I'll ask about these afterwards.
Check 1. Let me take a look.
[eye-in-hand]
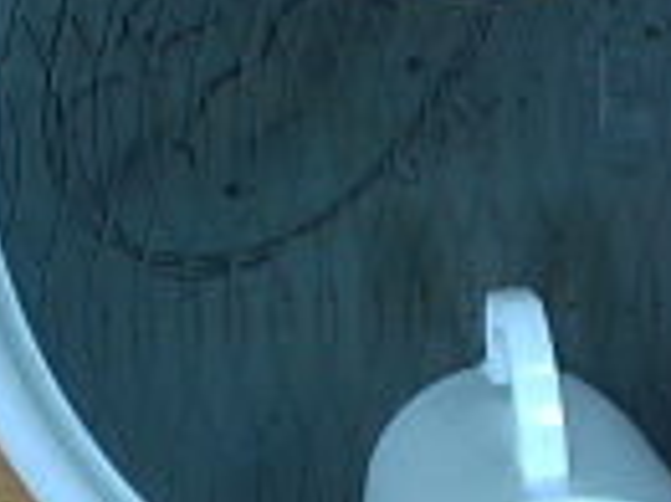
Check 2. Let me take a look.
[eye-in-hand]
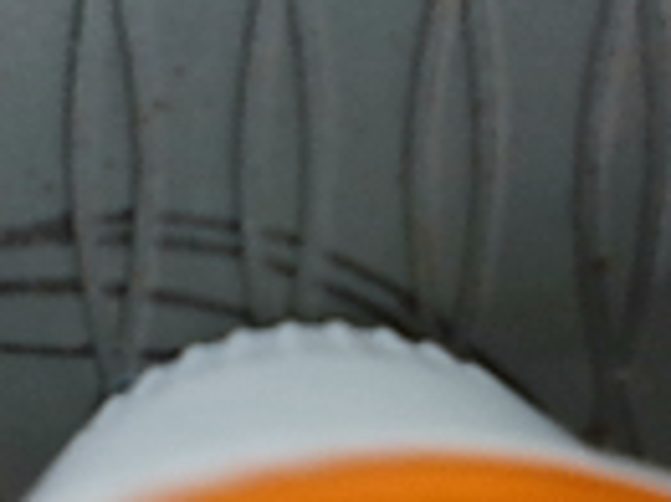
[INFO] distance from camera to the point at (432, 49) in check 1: 32 centimeters
